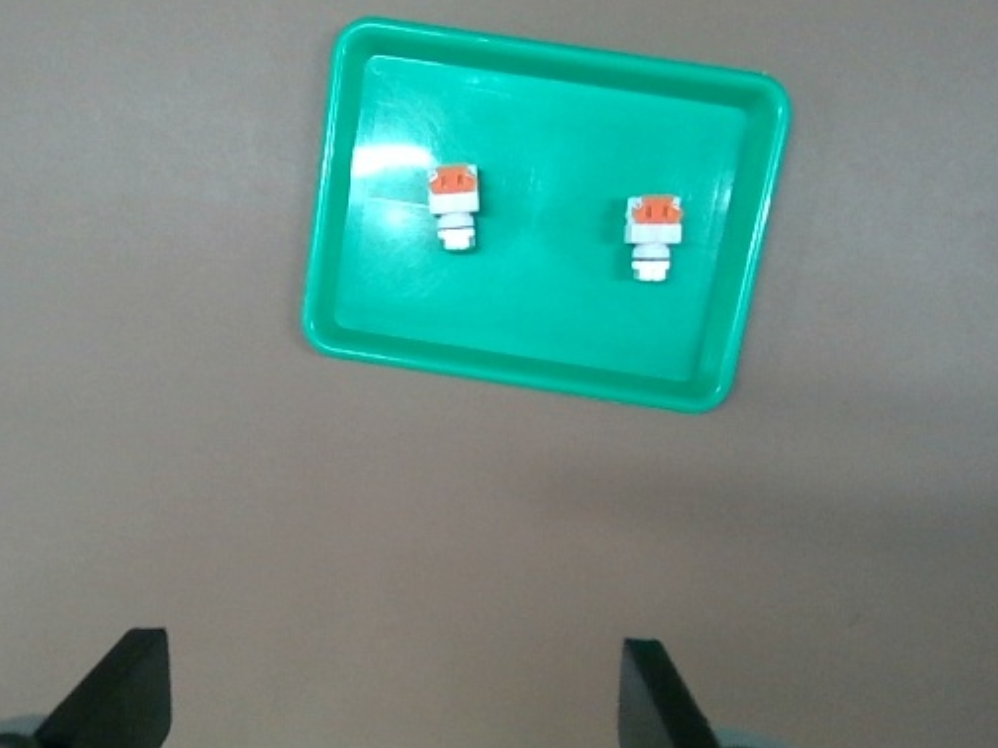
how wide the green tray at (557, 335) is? Around 33.8cm, I'd say.
